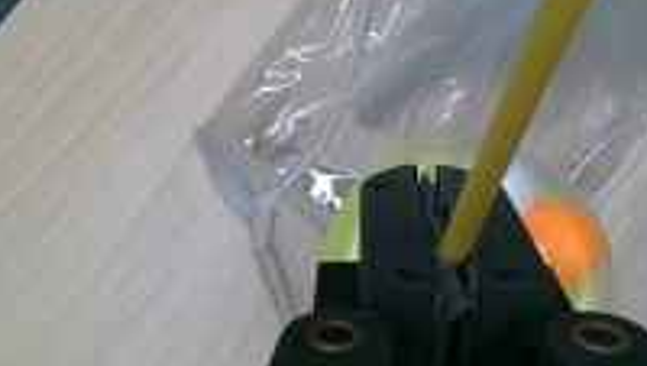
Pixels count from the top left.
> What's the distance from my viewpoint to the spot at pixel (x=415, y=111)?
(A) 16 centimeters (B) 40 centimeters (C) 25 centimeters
(B)
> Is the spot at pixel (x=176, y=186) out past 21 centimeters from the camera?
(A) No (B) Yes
(B)
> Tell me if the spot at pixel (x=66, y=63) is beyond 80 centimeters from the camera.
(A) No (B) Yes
(A)
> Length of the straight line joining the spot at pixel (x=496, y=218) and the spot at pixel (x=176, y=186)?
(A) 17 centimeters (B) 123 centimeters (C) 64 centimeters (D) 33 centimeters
(D)
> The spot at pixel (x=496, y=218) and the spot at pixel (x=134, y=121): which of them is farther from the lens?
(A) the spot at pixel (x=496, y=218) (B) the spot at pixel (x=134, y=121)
(B)
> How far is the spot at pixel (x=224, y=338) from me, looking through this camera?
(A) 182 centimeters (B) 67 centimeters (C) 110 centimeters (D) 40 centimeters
(D)
